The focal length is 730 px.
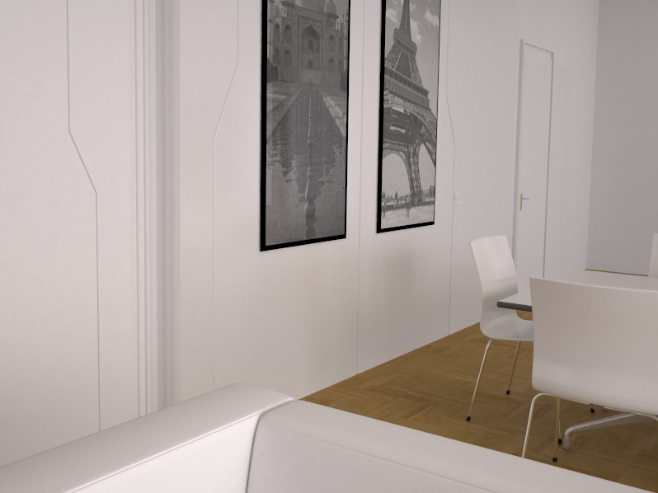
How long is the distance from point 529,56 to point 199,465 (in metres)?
6.37

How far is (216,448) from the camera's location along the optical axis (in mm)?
1434

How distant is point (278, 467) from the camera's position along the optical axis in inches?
57.9

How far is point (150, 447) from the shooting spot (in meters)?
1.34

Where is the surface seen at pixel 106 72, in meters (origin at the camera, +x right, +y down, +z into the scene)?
(-0.95, -0.74, 3.08)

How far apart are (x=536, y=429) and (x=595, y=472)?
51 centimetres

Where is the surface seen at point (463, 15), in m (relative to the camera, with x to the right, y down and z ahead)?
(1.01, -1.73, 5.44)

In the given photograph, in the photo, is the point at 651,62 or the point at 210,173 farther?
the point at 651,62

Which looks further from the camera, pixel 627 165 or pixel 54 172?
pixel 627 165

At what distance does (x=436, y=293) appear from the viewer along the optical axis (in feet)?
17.9

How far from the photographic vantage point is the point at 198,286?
3417 mm

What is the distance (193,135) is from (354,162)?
1357mm

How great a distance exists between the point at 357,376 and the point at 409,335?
709 mm

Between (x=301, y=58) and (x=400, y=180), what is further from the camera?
(x=400, y=180)

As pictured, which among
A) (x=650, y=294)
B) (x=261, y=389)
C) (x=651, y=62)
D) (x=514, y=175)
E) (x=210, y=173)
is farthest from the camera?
(x=651, y=62)

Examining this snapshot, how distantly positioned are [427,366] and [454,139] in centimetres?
173

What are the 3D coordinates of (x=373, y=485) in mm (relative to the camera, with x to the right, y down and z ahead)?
(81, 434, 1349)

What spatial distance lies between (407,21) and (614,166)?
4991mm

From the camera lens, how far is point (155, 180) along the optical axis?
11.0ft

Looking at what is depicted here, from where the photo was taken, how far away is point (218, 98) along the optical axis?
3.41 metres

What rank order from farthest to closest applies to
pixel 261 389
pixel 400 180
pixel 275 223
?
1. pixel 400 180
2. pixel 275 223
3. pixel 261 389

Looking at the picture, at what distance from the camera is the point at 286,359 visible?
403cm

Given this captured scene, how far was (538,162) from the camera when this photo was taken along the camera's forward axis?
7379mm
